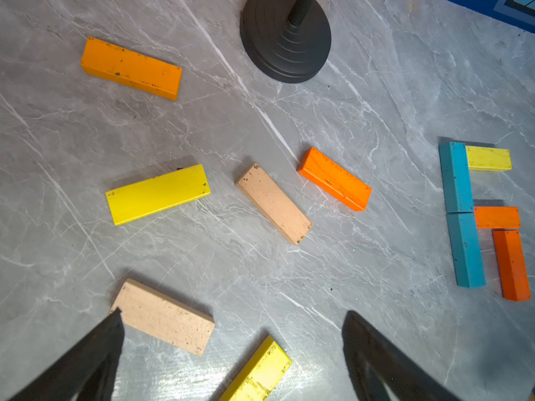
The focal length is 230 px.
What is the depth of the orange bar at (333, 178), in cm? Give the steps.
True size ≈ 9.2 cm
Edge pixels: (302, 157), (367, 202)
Size in the image = √((367 − 302)² + (202 − 157)²) = 79 px
Distance = focal length × true size / size in the image = 230 × 9.2 / 79 = 26.8 cm
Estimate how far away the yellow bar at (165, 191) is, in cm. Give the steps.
True size ≈ 8.9 cm
Edge pixels: (110, 209), (206, 178)
Size in the image = √((206 − 110)² + (209 − 178)²) = 101 px
Distance = focal length × true size / size in the image = 230 × 8.9 / 101 = 20.3 cm
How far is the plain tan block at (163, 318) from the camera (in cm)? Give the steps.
True size ≈ 8.7 cm
Edge pixels: (117, 296), (208, 339)
Size in the image = √((208 − 117)² + (339 − 296)²) = 101 px
Distance = focal length × true size / size in the image = 230 × 8.7 / 101 = 19.8 cm
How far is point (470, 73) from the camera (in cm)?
35.7
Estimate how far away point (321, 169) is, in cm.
25.3
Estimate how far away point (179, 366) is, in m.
0.208
